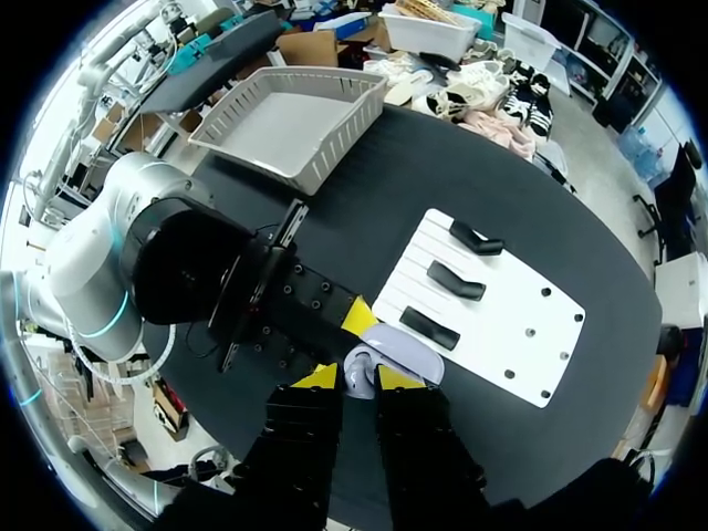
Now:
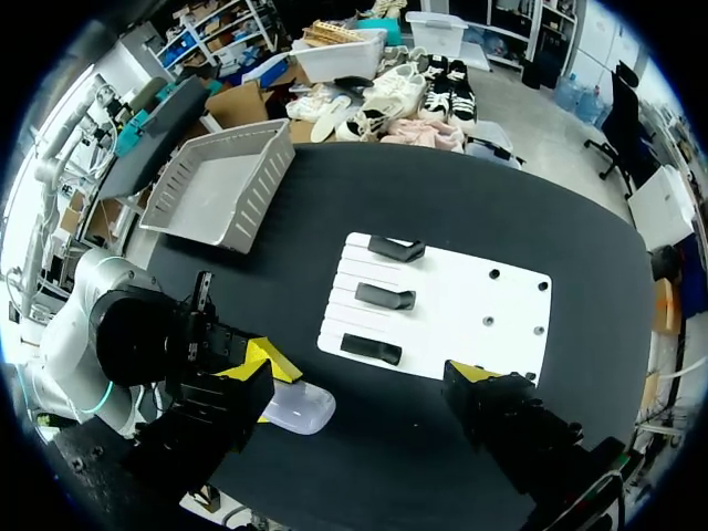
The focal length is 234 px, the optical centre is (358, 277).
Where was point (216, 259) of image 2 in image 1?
[272, 193]
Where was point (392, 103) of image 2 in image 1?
[474, 93]
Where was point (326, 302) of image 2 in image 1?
[392, 270]
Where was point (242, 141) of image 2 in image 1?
[327, 82]
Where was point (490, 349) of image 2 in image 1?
[524, 358]
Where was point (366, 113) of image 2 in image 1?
[449, 95]
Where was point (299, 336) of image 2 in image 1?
hidden
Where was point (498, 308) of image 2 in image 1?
[540, 323]
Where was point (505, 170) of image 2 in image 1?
[574, 200]
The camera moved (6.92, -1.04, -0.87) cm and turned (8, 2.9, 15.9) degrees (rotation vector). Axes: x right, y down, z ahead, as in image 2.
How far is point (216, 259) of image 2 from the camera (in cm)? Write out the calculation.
In image 1: (272, 193)
Lens distortion: too large to triangulate
Estimated depth ≈ 36.2 cm
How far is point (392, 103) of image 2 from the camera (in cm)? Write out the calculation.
In image 1: (474, 93)
Lens distortion: too large to triangulate
Estimated depth ≈ 62.0 cm
